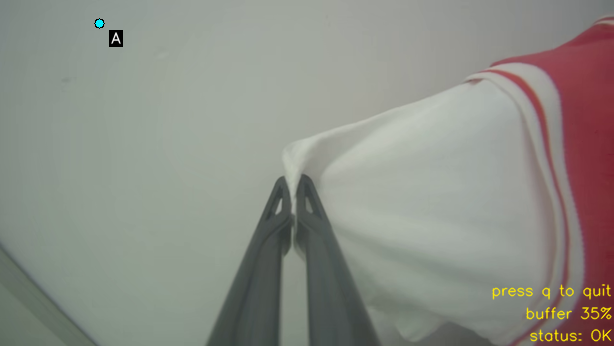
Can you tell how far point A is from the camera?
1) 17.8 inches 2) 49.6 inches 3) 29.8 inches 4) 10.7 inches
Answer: 4
